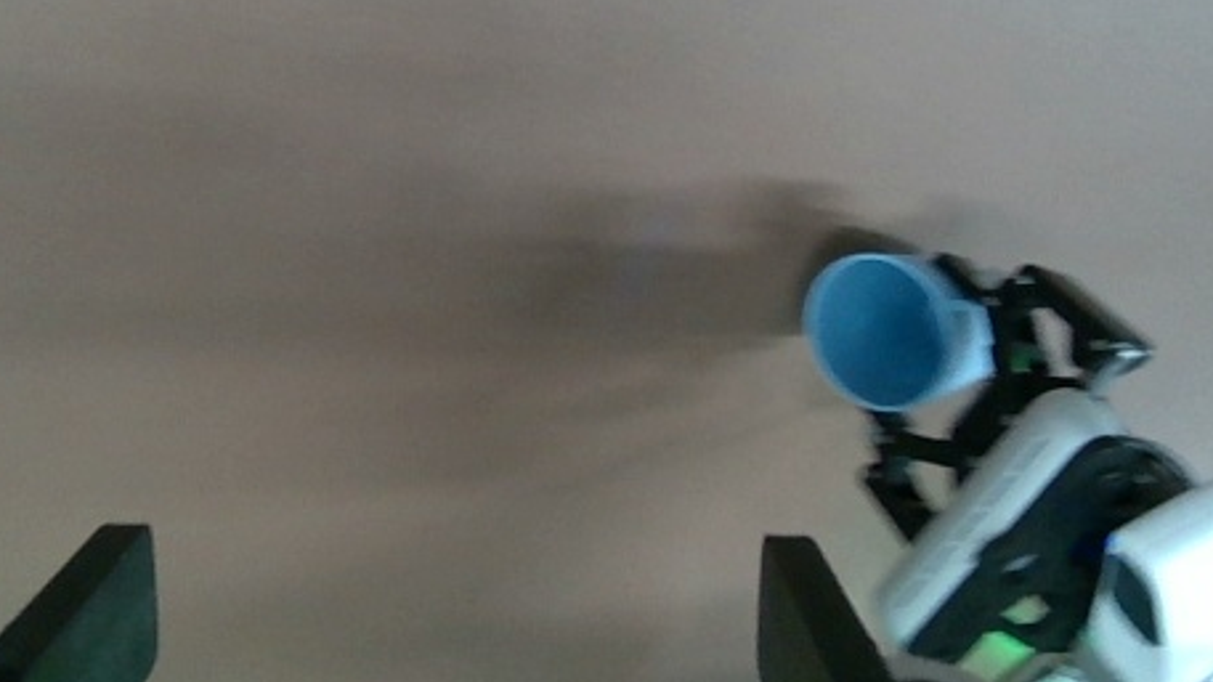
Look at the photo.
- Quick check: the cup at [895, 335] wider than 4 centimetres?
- Yes
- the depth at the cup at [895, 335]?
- It's about 20.6 inches away.
